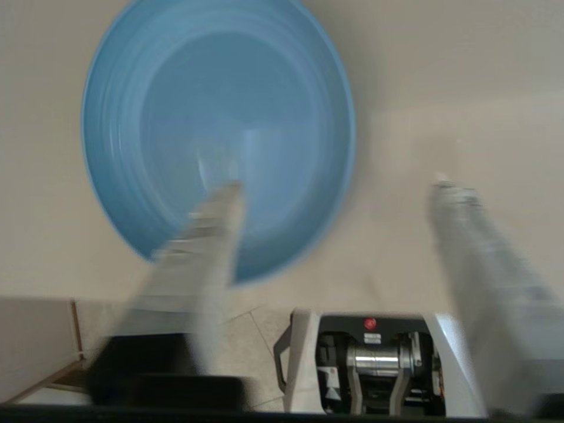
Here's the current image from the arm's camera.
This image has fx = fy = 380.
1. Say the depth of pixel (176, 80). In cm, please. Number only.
27.1
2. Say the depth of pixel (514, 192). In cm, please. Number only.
20.5
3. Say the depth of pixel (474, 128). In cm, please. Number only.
20.8
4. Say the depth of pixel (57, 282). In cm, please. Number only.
34.5
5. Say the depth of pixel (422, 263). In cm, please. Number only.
22.9
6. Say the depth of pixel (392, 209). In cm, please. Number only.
23.1
